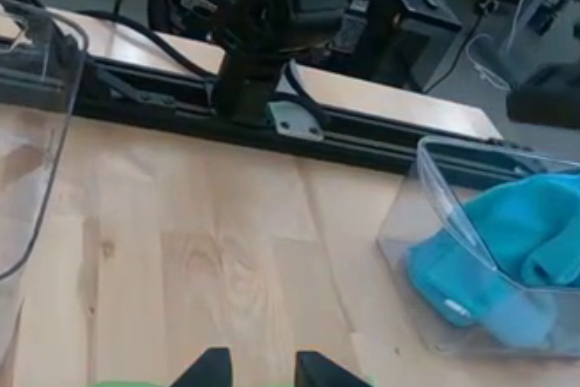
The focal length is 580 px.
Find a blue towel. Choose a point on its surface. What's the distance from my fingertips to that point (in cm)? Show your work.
Where the fingertips would meet: at (268, 365), depth: about 10.9 cm
Blue towel: at (564, 225), depth: about 42.4 cm
Ahead = object depth - fingertip depth = 42.4 - 10.9 = 31.5 cm
Right of the fingertips: about 25.2 cm
Down from the fingertips: about -5.0 cm
Straight-line distance = sqrt(ahead^2 + right^2 + down^2) = sqrt(31.5^2 + 25.2^2 + (-5.0)^2) = 40.6 cm
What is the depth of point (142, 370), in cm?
35.2
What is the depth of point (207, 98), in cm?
54.3
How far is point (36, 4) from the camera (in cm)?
42.7
